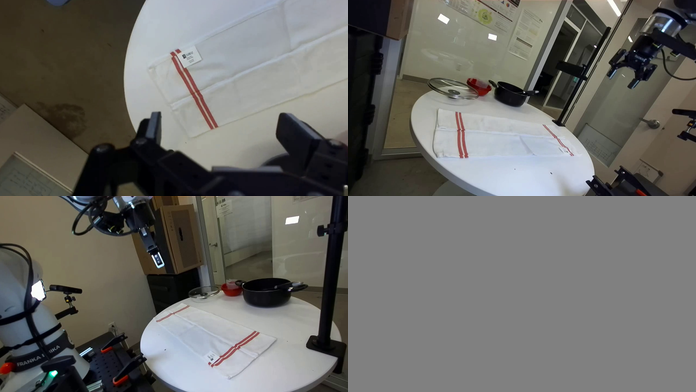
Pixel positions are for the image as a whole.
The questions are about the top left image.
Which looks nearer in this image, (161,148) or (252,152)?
(161,148)

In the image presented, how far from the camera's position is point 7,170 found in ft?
4.58

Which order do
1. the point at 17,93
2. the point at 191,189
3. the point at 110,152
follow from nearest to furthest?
the point at 191,189
the point at 110,152
the point at 17,93

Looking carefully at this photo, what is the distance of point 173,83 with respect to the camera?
1.905 ft

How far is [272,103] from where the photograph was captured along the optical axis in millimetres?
610

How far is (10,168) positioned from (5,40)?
2.685ft

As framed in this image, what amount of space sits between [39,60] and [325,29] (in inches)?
59.94

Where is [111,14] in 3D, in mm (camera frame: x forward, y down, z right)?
(1215, -476, -357)

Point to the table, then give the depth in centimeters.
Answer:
(140,84), 58.5 centimeters

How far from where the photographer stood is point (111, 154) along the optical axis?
10.3 centimetres

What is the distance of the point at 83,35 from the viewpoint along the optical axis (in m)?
1.29

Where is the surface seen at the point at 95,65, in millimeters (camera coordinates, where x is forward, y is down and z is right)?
(1392, -216, -505)

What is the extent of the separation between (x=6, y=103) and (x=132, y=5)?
1.15 m

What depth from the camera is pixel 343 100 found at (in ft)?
1.96

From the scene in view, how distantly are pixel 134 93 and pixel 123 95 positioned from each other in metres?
0.94

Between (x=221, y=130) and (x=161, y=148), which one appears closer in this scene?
(x=161, y=148)

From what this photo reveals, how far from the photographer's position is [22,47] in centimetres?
135.1

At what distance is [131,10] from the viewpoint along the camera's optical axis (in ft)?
3.92
